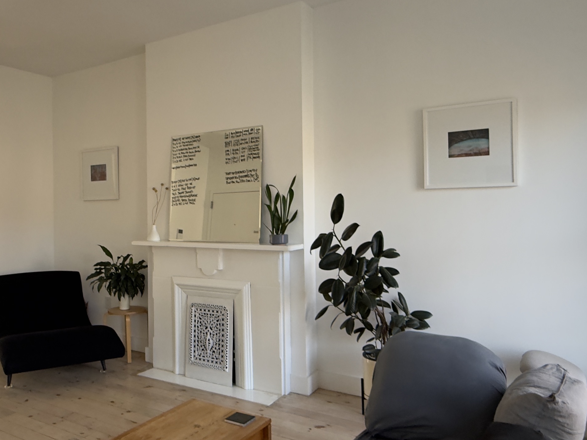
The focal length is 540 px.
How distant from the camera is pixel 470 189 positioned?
369 centimetres

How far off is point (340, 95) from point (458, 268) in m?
1.47

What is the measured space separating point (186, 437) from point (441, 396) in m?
1.09

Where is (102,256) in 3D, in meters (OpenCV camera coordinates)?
(-1.98, 0.37, 5.34)

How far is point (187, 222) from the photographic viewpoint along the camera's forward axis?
14.4 feet

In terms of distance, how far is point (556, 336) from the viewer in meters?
3.52

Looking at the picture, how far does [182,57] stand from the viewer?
14.5ft

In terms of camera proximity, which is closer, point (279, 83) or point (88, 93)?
point (279, 83)

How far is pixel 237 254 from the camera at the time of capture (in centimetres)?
417

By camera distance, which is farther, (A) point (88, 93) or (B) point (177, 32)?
(A) point (88, 93)

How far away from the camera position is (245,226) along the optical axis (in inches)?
163

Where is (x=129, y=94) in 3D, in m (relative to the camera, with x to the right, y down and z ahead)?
(-1.61, -1.23, 5.05)

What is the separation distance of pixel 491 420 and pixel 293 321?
200 centimetres

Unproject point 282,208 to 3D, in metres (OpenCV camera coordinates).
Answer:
(-0.11, -0.09, 4.01)

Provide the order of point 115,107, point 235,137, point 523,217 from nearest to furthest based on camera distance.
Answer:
1. point 523,217
2. point 235,137
3. point 115,107

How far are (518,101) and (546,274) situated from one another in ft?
3.48

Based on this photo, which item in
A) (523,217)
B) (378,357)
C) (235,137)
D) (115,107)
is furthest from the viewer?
(115,107)

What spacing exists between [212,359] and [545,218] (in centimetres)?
252

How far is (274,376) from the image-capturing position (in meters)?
4.08

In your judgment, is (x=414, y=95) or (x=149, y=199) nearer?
(x=414, y=95)

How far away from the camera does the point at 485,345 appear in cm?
363

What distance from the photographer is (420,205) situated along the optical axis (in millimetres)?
3854

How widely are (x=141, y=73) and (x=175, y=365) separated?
2699 millimetres
